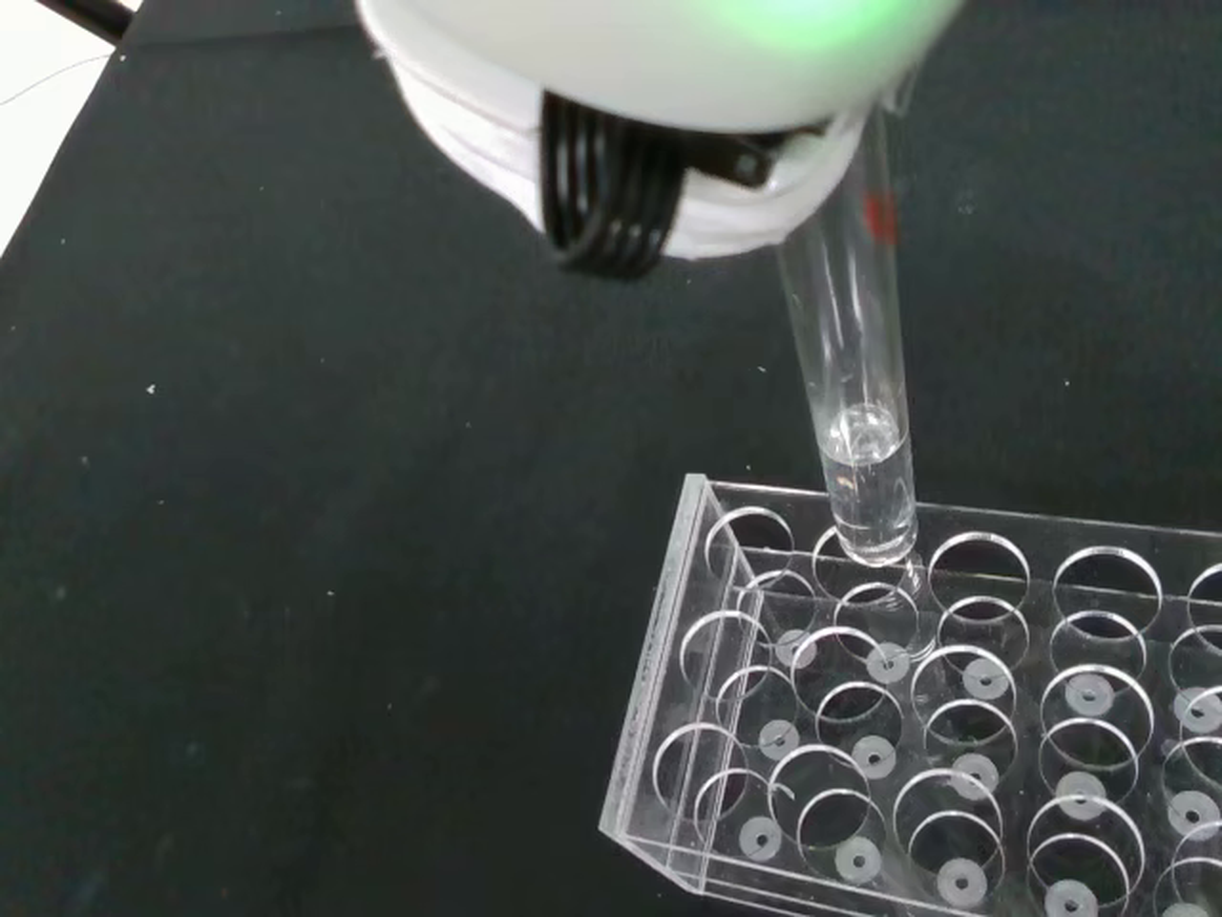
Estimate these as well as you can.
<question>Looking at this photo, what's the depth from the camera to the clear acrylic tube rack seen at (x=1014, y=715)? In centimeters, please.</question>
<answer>27.7 cm.</answer>
